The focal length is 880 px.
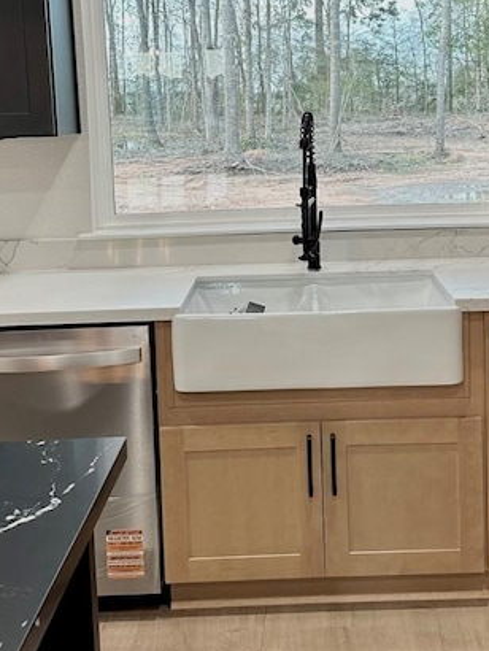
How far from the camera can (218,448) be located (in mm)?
2502

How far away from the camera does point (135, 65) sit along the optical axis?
9.60 ft

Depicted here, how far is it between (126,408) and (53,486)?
1.28 metres

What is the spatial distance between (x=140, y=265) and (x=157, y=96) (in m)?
0.58

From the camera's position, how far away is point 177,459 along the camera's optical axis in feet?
8.26

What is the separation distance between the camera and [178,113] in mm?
2961

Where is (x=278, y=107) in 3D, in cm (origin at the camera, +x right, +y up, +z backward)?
(12, 75, -295)

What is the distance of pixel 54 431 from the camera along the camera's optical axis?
252cm

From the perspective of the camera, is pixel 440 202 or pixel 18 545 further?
pixel 440 202

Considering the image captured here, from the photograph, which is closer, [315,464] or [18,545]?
[18,545]

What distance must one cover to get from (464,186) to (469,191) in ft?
0.08

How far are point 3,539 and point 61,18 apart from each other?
200 centimetres

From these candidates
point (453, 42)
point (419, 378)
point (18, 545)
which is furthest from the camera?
point (453, 42)

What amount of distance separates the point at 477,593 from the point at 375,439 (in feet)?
1.86

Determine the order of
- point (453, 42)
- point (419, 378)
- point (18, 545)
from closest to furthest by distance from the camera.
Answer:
point (18, 545) < point (419, 378) < point (453, 42)

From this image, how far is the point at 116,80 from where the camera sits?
2930 mm

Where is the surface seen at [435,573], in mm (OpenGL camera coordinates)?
(541, -689, -2593)

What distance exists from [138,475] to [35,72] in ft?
3.89

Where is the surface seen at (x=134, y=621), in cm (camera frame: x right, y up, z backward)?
(-30, -82, -266)

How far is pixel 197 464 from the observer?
8.27 feet

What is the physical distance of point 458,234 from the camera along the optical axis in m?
2.89

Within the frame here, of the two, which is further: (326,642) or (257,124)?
(257,124)

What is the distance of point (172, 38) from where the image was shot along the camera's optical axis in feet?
9.52
